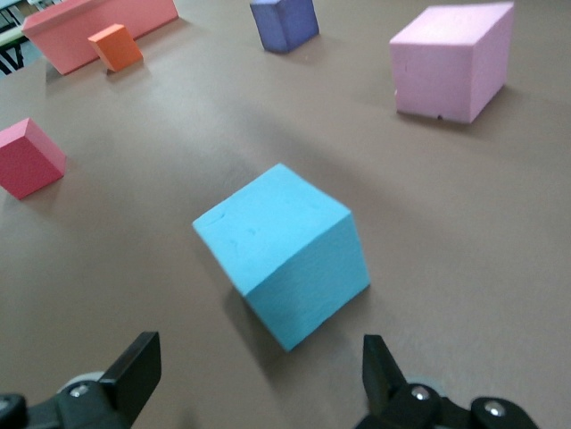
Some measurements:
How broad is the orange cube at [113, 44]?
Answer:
about 7.3 centimeters
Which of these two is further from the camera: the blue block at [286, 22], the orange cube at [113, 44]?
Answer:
the orange cube
